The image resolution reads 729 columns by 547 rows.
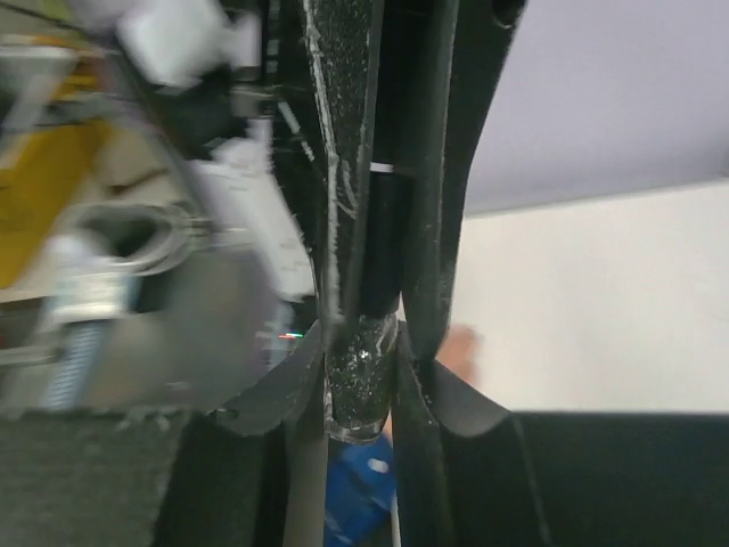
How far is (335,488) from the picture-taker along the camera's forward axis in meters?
0.485

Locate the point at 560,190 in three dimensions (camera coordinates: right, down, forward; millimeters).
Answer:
(378, -171, 859)

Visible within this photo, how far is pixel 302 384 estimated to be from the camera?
0.092m

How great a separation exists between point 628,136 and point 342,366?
0.851 m

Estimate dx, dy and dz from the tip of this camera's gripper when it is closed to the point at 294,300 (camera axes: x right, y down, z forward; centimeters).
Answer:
(-8.7, 0.8, 39.9)

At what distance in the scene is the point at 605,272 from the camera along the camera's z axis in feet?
2.233

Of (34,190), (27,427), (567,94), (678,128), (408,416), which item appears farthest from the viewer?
(34,190)

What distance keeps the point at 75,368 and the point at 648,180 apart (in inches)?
42.34

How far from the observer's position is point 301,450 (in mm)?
76

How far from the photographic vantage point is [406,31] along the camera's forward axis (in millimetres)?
95

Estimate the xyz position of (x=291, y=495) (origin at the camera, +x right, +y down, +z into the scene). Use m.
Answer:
(-0.011, 0.032, 0.066)

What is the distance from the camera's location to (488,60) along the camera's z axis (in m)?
0.097

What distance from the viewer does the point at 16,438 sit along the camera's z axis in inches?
1.31

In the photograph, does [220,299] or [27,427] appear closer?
[27,427]

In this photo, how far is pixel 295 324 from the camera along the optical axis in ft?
2.058

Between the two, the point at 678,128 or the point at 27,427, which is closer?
the point at 27,427

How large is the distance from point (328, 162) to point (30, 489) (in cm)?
7.7

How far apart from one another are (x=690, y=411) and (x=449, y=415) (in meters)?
0.598

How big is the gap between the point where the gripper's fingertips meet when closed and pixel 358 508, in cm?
39.7

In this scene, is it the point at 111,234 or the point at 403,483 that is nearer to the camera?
the point at 403,483

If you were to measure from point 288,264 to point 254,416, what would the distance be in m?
0.451

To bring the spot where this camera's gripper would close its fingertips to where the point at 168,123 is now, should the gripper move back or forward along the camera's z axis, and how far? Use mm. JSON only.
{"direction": "forward", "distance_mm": 263}

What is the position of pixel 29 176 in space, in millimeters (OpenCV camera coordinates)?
(-1671, -511, 2179)

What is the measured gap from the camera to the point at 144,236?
859 mm

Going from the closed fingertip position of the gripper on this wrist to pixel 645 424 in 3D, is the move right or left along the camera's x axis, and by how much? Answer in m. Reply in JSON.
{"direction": "right", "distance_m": 0.023}

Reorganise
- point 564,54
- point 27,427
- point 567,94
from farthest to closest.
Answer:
1. point 567,94
2. point 564,54
3. point 27,427

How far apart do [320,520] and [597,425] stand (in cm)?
9.5
